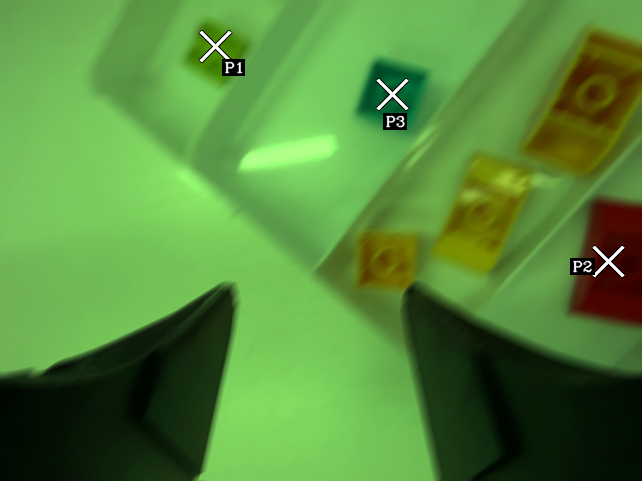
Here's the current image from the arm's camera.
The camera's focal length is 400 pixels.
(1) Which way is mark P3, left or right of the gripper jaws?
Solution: Right.
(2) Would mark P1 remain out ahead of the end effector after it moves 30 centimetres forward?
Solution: No.
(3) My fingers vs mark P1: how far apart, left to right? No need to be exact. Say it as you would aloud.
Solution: Left six centimetres.
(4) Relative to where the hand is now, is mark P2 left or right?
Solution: Right.
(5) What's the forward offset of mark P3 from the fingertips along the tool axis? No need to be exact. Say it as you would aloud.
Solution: Twelve centimetres.
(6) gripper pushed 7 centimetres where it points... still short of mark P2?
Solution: No.
